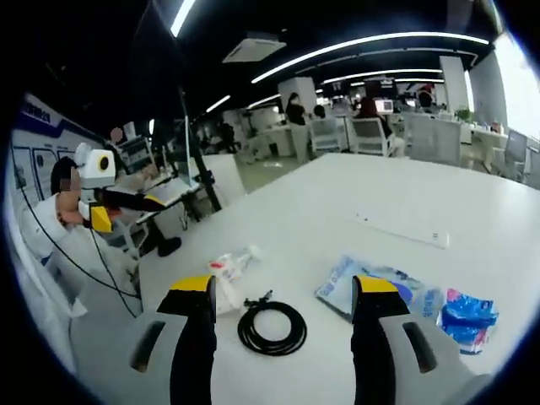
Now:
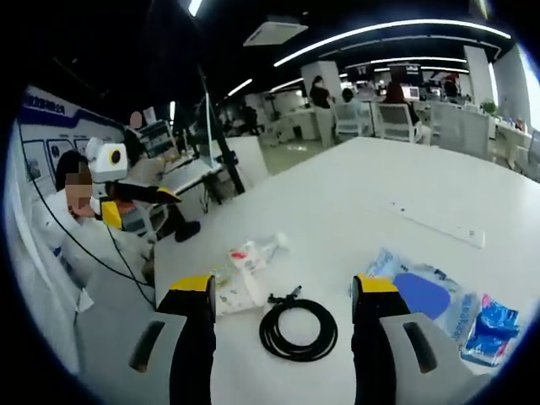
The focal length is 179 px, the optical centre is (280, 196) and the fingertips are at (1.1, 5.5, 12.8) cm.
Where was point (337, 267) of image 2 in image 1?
[306, 273]
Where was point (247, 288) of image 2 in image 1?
[225, 294]
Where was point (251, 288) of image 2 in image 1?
[229, 293]
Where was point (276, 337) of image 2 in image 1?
[252, 335]
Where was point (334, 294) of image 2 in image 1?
[303, 297]
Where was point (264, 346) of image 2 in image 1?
[243, 343]
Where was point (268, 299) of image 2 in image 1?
[244, 303]
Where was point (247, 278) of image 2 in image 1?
[225, 286]
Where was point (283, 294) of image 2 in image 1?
[257, 298]
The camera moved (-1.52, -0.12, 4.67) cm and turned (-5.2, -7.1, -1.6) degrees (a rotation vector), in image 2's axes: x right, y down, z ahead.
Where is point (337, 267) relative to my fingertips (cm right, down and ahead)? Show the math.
Match in image 1: (306, 273)
Lens distortion: too large to triangulate
Estimated depth ≈ 29.2 cm
Right of the camera ≈ 10.3 cm
Down from the camera ≈ 12.9 cm
Offset = (right, down, depth) - fingertips = (10.3, 12.9, 29.2) - (1.1, 5.5, 12.8) = (9.2, 7.4, 16.4) cm
If I closed now, would that point be between the fingertips? no
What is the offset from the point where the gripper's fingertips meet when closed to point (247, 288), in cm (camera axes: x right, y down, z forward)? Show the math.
Match in image 1: (225, 294)
Lens distortion: too large to triangulate
Estimated depth ≈ 23.6 cm
Right of the camera ≈ -4.9 cm
Down from the camera ≈ 13.7 cm
Offset = (right, down, depth) - fingertips = (-4.9, 13.7, 23.6) - (1.1, 5.5, 12.8) = (-6.0, 8.2, 10.8) cm
If I closed now, would that point be between the fingertips? no
